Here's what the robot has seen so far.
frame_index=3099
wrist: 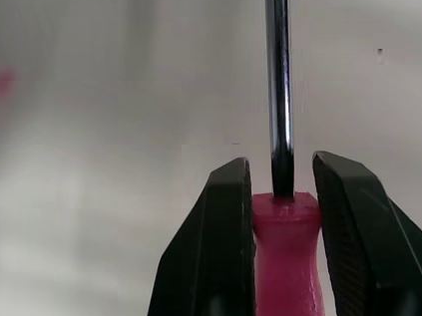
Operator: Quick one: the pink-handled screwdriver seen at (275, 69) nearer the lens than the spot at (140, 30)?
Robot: yep
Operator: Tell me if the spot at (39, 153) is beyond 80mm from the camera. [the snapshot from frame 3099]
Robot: yep
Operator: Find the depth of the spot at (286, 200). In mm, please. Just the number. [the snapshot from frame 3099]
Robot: 95
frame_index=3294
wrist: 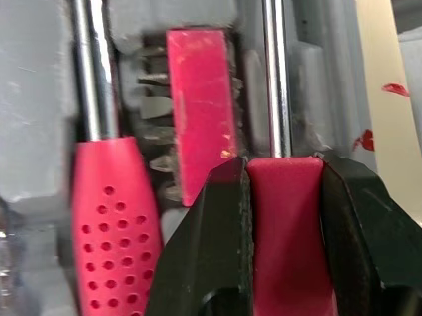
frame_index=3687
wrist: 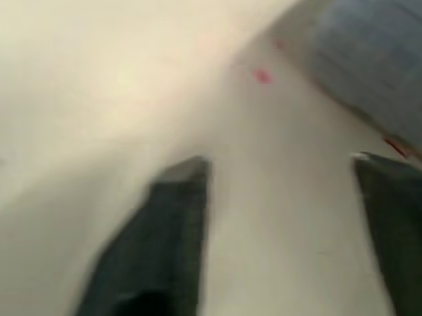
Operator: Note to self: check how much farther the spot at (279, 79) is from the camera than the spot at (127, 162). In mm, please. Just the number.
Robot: 38
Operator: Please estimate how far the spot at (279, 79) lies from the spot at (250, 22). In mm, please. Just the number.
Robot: 38
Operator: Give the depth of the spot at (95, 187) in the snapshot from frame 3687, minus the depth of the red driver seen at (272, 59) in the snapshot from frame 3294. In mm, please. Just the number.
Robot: 38
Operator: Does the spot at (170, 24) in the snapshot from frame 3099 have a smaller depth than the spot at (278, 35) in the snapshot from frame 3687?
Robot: yep
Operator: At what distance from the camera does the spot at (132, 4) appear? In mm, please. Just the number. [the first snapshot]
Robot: 116
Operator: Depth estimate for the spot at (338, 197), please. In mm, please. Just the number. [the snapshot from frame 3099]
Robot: 75
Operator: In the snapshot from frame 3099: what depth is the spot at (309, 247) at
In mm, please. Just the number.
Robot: 91
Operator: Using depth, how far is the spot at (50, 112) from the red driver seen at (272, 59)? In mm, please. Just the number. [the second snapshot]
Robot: 58
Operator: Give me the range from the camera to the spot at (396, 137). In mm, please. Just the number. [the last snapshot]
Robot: 176
